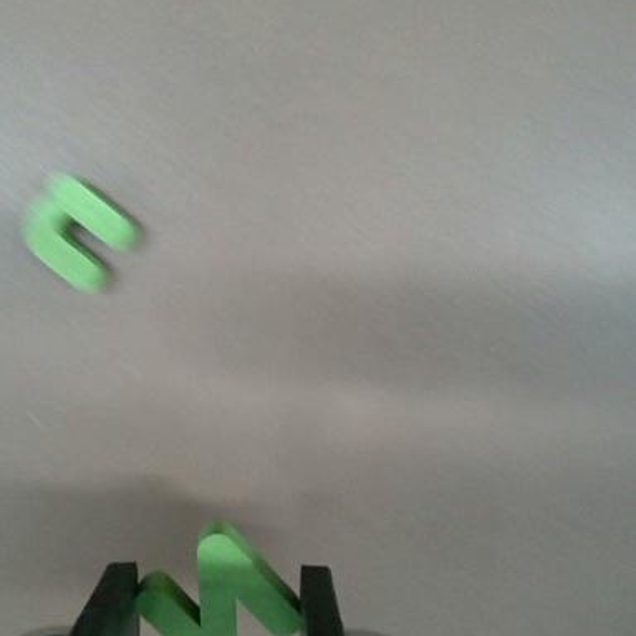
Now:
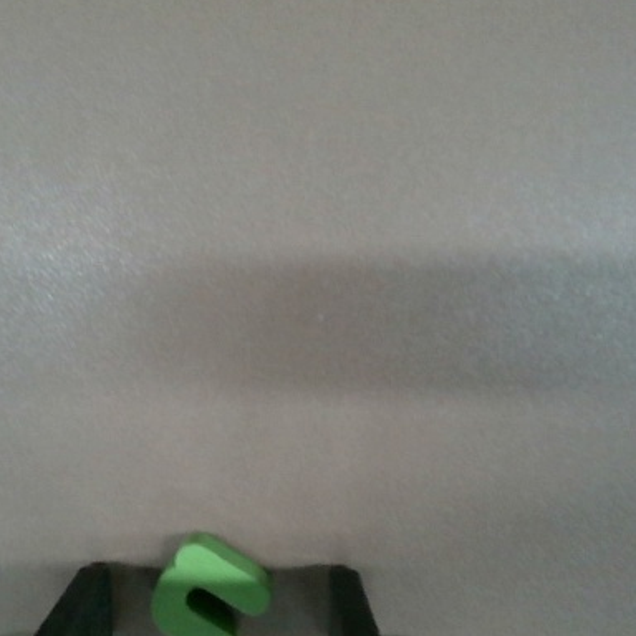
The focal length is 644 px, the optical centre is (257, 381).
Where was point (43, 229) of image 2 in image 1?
out of view
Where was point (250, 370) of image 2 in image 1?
[133, 33]
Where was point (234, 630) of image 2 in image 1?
[101, 269]
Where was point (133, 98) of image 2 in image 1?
out of view
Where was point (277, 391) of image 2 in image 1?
[155, 55]
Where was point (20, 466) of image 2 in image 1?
out of view
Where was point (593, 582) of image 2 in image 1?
[417, 262]
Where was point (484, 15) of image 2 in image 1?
out of view
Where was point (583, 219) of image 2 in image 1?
out of view
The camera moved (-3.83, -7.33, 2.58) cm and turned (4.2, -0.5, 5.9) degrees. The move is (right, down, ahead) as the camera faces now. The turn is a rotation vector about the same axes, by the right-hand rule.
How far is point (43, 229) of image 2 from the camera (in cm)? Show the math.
Same point in image 1: out of view, so can't triangulate
Depth by eye: about 14.6 cm
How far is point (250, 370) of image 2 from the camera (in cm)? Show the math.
Same point in image 1: (133, 33)
Lens distortion: small
With the camera's turn undone = (133, 33) rotated by (-4.2, 0.5, -5.9) degrees = (112, 106)
Parallax in y = 106 - 370 = -264 px
Pixels from centre = 106 - 381 = -275 px
Depth = (focal length * move down - pixels from centre * move ahead) / parallax = (644 * (-7.33) - (-275) * 2.58) / (-264) = (-4720.52 - (-709.5)) / (-264) = -4011.02 / (-264) = 15.2 cm
